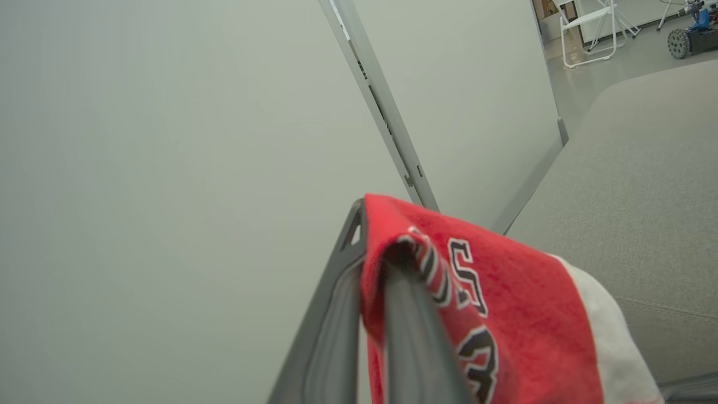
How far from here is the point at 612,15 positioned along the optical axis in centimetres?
254.2

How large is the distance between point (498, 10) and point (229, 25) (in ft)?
3.085

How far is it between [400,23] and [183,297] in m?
0.801

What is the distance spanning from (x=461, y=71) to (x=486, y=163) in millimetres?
317

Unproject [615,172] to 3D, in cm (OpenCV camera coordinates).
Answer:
(55.9, -6.5, 59.4)

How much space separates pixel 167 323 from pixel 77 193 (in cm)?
25.2

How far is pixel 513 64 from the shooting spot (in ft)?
3.480

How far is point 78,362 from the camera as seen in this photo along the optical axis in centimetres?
41.0

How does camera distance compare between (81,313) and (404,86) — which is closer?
(81,313)

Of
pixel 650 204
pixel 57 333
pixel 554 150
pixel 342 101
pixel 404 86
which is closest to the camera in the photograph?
pixel 57 333

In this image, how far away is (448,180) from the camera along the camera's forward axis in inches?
34.58

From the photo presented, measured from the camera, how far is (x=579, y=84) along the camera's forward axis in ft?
7.637

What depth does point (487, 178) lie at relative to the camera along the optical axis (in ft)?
3.245

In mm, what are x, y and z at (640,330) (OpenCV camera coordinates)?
(409, 186, 378)

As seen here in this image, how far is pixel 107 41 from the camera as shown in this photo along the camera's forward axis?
1.360 feet

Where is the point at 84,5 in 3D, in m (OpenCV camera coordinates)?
(-0.396, -0.284, 0.394)

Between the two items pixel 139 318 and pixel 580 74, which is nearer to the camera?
pixel 139 318

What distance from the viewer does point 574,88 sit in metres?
2.315

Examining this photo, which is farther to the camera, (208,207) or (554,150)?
(554,150)

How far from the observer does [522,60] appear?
1.097 metres

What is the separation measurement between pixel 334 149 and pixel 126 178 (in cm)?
38.9

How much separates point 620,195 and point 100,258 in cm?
92.4

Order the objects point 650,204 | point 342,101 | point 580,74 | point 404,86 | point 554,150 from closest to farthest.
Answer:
1. point 650,204
2. point 342,101
3. point 404,86
4. point 554,150
5. point 580,74
